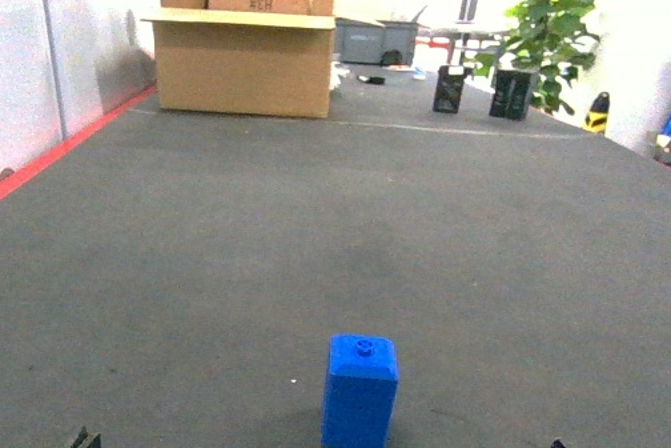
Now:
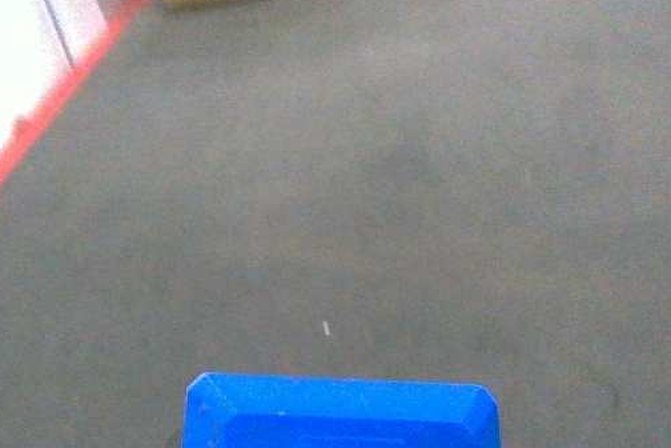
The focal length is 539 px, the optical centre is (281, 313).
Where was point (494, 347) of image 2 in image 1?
[447, 413]
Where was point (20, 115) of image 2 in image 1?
[7, 166]
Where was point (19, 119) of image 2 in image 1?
[5, 169]
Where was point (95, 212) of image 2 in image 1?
[73, 256]
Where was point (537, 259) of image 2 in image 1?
[483, 349]
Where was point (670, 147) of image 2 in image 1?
[589, 281]
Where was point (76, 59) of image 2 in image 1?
[70, 132]
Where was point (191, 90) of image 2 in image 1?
[177, 174]
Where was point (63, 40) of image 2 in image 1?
[61, 115]
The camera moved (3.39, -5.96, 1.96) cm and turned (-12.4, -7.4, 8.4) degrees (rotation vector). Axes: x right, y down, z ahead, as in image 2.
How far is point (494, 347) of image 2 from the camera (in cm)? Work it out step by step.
Same point in image 1: (447, 413)
Lens distortion: small
With the camera's turn undone = (447, 413) rotated by (12.4, 7.4, -8.4) degrees = (529, 266)
Parallax in y = 266 - 347 = -81 px
Pixels from centre = 266 - 313 = -47 px
Depth = (focal length * move down - pixels from centre * move ahead) / parallax = (539 * (-5.96) - (-47) * 1.96) / (-81) = (-3212.44 - (-92.12)) / (-81) = -3120.32 / (-81) = 38.5 cm
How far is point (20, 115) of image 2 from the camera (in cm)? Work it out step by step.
Same point in image 1: (7, 166)
Lens distortion: small
With the camera's turn undone = (7, 166) rotated by (12.4, 7.4, -8.4) degrees = (46, 83)
Parallax in y = 83 - 115 = -32 px
Pixels from centre = 83 - 313 = -230 px
Depth = (focal length * move down - pixels from centre * move ahead) / parallax = (539 * (-5.96) - (-230) * 1.96) / (-32) = (-3212.44 - (-450.8)) / (-32) = -2761.64 / (-32) = 86.3 cm
